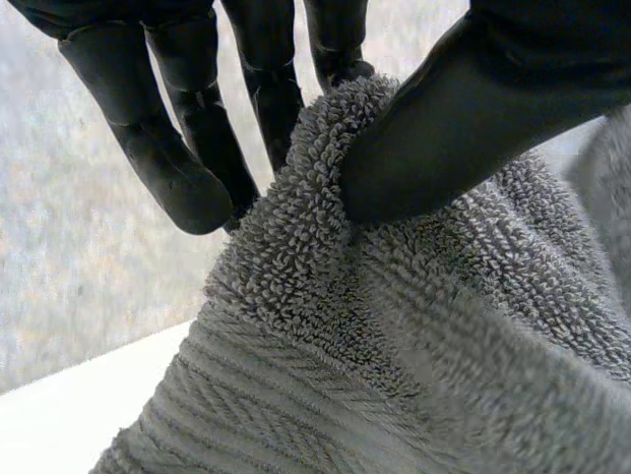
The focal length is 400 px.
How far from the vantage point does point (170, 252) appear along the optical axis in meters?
0.601

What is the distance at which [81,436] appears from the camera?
39.0 cm

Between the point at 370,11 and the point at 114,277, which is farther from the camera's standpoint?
the point at 370,11

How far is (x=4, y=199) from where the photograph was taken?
1.659 feet

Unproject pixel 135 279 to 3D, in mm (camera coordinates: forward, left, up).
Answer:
(583, 263, -62)

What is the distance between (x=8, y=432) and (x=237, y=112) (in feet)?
1.633

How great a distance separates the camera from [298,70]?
665 millimetres

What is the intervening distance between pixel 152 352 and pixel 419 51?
2.303ft

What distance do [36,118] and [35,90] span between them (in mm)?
35

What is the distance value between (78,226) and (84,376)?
20.0cm

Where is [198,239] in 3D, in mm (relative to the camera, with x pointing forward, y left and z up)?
(617, 180, -4)

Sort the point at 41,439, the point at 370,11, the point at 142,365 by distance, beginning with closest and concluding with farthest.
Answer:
1. the point at 41,439
2. the point at 142,365
3. the point at 370,11

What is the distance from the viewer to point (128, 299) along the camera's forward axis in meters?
0.580

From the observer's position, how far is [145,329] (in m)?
0.594

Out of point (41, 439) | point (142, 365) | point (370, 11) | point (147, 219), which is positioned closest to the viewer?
point (41, 439)

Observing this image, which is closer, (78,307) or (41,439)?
(41,439)

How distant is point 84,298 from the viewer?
55.6 cm

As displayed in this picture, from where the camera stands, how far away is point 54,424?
422 mm

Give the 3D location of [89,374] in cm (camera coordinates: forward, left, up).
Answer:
(51.8, 29.5, -18.0)

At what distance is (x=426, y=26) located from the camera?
0.767 metres

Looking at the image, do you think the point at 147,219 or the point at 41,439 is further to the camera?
the point at 147,219

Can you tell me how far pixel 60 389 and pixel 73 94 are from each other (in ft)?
1.252

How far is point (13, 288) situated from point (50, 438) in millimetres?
221
